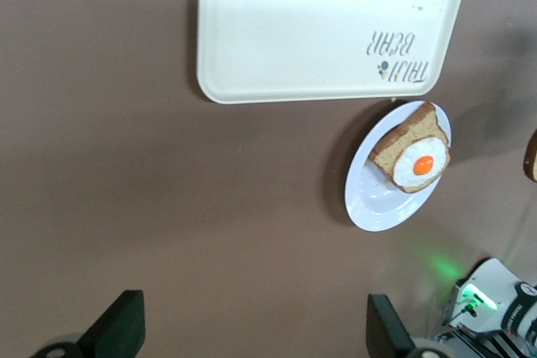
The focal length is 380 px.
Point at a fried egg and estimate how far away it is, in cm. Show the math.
Location: (421, 162)
Edge pixels: (393, 181), (446, 145)
Span in the image = √((446 − 393)² + (181 − 145)²) = 64 px
Actual span ≈ 10.2 cm
Depth = focal length × actual span ÷ span in the image = 380 × 10.2 ÷ 64 = 60.6 cm
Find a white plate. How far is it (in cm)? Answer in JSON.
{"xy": [310, 15], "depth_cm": 43.1}
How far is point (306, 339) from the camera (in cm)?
71.3
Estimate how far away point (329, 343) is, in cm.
76.2
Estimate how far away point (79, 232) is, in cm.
40.2
